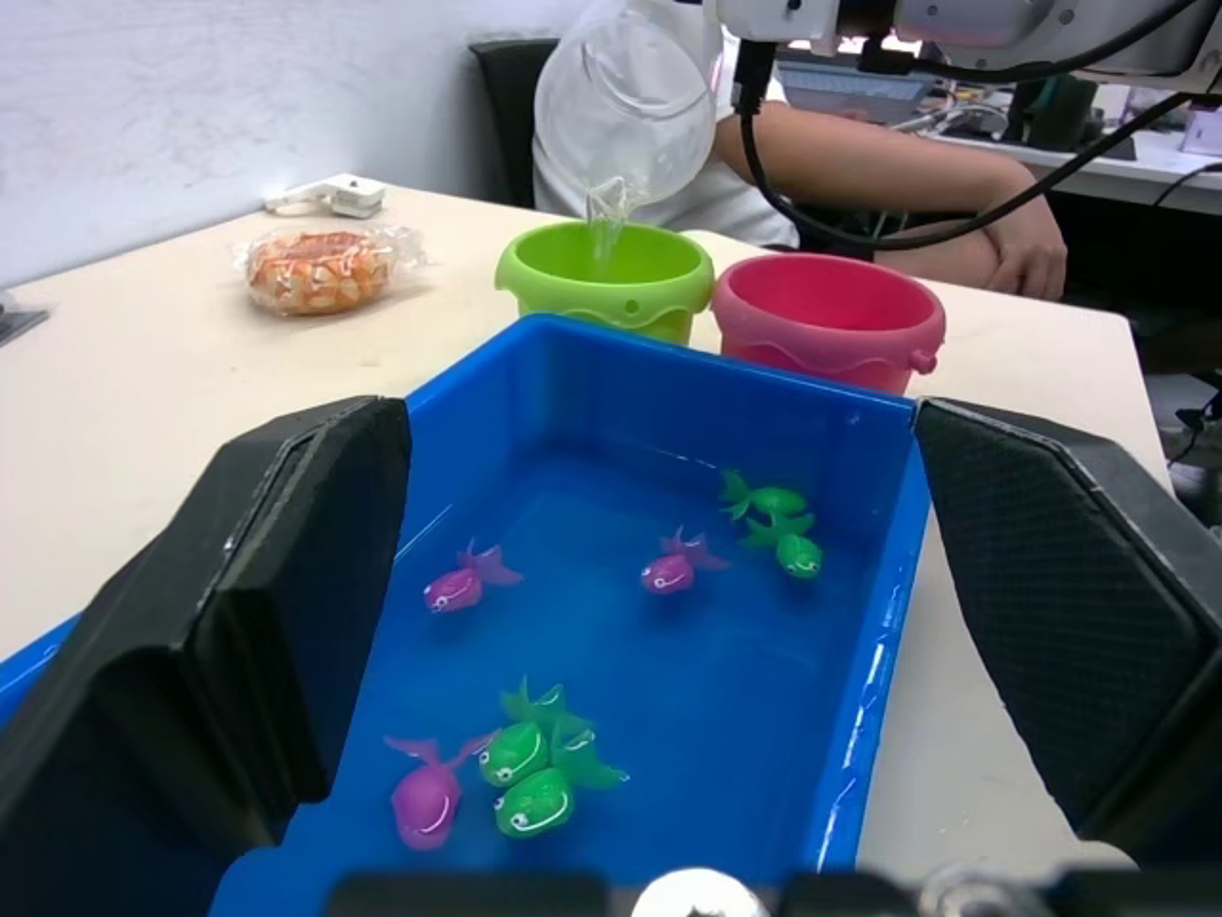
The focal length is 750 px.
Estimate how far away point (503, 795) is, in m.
0.216
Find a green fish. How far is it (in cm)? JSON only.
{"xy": [774, 501], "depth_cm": 32.4}
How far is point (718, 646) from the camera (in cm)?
27.8
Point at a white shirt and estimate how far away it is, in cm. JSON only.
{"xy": [718, 201], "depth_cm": 97.4}
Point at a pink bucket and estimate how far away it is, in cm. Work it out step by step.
Position in the image: (850, 342)
Endpoints: (716, 290), (942, 342)
Apparent size = sqrt((942 - 716)**2 + (342 - 290)**2) = 232 px
Physical size ~ 10.9 cm
Depth = focal length * physical size / apparent size = 750 * 10.9 / 232 = 35.2 cm
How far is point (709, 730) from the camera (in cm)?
24.7
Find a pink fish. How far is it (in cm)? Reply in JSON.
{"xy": [455, 591], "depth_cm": 28.8}
